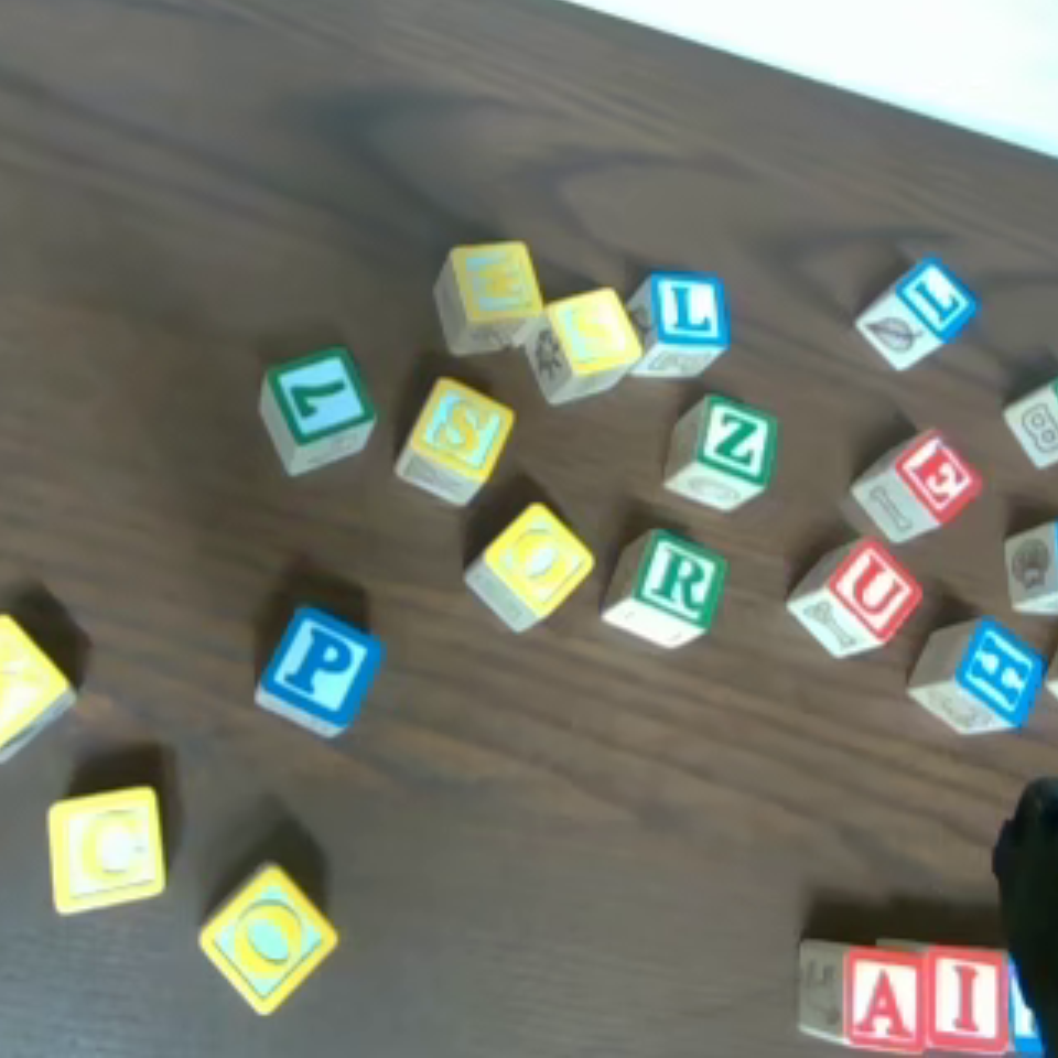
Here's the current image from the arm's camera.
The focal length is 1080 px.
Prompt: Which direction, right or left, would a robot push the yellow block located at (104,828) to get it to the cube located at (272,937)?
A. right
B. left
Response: A

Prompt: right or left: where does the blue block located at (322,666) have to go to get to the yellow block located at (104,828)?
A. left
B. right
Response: A

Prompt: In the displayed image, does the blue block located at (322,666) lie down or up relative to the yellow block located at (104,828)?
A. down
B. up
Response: B

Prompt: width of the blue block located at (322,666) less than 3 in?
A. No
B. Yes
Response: B

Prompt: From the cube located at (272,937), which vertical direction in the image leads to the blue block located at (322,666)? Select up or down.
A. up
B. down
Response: A

